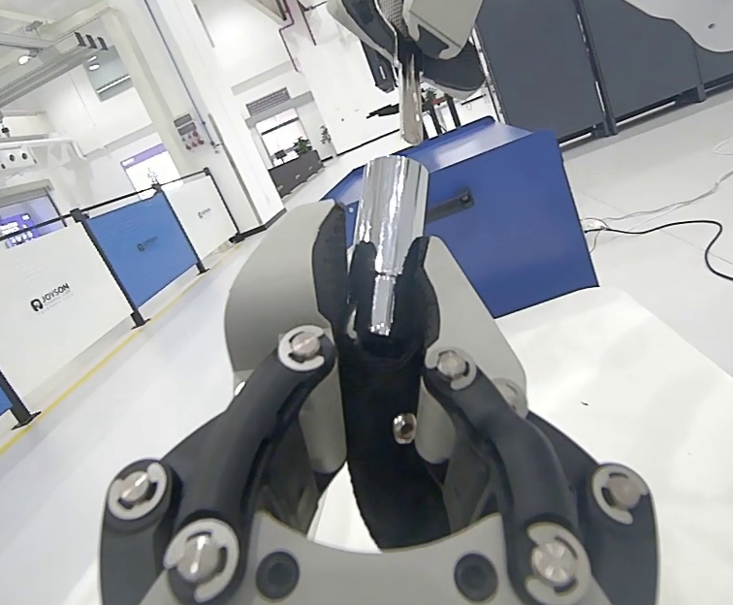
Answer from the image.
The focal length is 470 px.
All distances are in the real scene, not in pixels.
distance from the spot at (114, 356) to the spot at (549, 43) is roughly four hundred thirty-three centimetres
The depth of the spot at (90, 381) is three hundred thirty-four centimetres.
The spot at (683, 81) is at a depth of three hundred fifty-one centimetres.
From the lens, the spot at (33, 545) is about one hundred seventy-seven centimetres away.
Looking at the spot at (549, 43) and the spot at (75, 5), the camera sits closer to the spot at (549, 43).
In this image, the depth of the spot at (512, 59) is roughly three hundred sixty-six centimetres.
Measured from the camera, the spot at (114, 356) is three hundred seventy-three centimetres away.
